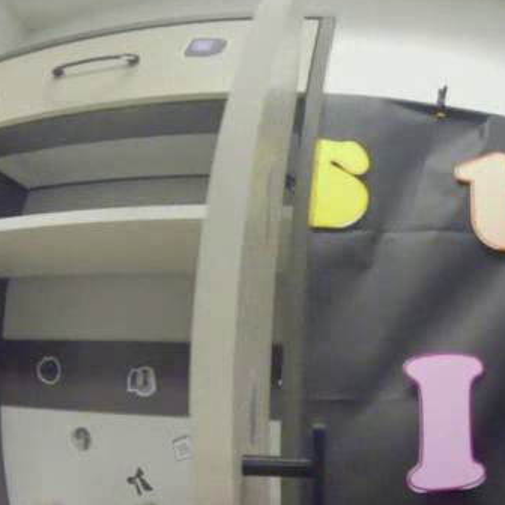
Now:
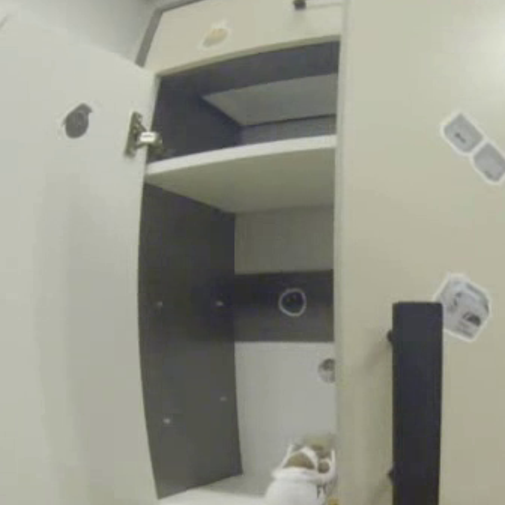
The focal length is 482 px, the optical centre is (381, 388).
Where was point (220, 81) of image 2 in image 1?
[3, 146]
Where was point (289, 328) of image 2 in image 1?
[46, 395]
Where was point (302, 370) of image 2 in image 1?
[57, 436]
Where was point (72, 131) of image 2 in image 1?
out of view
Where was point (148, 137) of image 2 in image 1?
out of view
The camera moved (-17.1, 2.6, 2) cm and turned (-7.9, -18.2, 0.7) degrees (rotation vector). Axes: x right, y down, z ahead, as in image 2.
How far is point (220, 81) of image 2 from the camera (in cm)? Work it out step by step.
In image 1: (3, 146)
Lens distortion: too large to triangulate
Depth ≈ 46.4 cm
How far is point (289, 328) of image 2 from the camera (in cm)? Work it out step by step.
In image 1: (46, 395)
Lens distortion: too large to triangulate
Depth ≈ 74.3 cm
